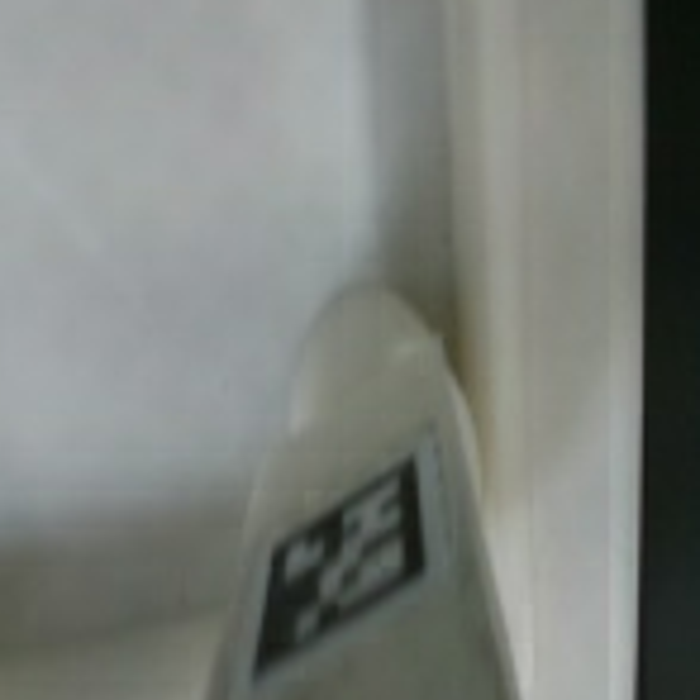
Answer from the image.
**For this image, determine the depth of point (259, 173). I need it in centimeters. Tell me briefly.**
The depth of point (259, 173) is 14.5cm.

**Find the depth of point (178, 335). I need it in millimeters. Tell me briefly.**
From the lens, point (178, 335) is about 147mm away.

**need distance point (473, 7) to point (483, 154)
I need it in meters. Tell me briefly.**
distance from point (473, 7) to point (483, 154) is roughly 0.013m

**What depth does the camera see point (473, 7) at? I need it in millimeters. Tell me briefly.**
Looking through the camera, point (473, 7) is about 121mm away.

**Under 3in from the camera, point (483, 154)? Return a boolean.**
false

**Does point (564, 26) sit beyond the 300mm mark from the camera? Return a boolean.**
false

